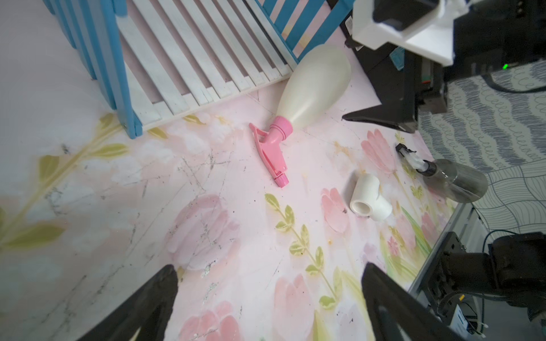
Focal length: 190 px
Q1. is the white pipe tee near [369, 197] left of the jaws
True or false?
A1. False.

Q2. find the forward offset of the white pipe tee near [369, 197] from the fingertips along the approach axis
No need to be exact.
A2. 7 in.

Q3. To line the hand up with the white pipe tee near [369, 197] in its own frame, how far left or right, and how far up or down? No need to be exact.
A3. 6 in to the right, 3 in down.

